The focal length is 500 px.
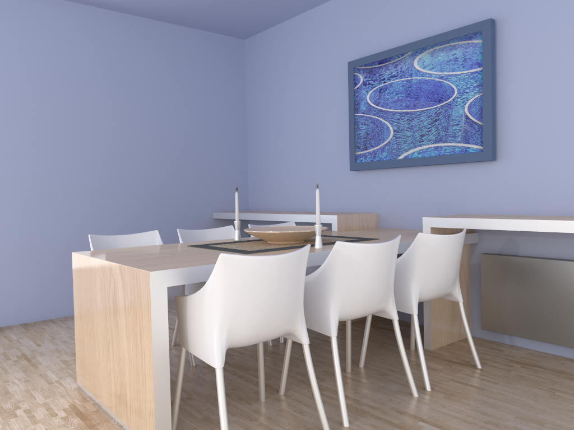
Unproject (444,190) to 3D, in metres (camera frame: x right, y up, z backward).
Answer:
(1.13, 0.18, -3.55)

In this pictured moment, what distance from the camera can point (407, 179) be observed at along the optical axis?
12.5ft

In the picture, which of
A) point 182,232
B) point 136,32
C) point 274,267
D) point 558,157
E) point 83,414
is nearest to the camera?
point 274,267

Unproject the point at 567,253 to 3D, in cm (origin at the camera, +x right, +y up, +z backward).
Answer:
(165, -23, -292)

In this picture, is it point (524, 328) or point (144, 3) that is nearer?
point (524, 328)

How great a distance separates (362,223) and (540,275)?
1359mm

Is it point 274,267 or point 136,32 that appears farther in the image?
point 136,32

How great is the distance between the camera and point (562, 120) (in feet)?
9.57

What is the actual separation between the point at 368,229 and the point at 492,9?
67.9 inches

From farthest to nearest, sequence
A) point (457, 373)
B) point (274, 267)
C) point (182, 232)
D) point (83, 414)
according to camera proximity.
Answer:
point (182, 232) > point (457, 373) > point (83, 414) > point (274, 267)

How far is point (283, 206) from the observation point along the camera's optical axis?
4.98 metres

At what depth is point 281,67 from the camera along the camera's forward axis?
492cm

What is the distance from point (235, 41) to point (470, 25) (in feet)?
9.06

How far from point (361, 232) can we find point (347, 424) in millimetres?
1666

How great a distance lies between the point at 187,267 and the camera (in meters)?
1.98

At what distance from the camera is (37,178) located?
162 inches

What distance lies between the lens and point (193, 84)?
500cm

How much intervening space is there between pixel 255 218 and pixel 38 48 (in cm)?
230

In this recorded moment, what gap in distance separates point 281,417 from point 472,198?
2.00 metres

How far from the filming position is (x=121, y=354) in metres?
2.15

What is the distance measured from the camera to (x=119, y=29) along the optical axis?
14.8ft

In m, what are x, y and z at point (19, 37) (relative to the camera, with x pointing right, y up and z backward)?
(-2.15, 1.44, -4.01)
